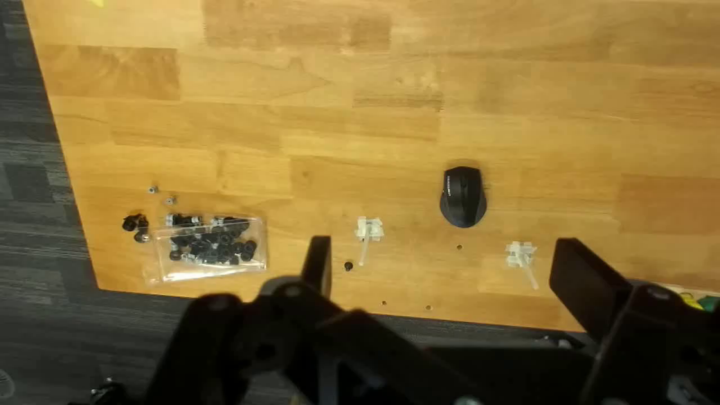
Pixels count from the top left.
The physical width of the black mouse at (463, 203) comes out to 0.07m.
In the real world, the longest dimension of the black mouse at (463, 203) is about 0.10m.
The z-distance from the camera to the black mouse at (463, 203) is 0.64m.
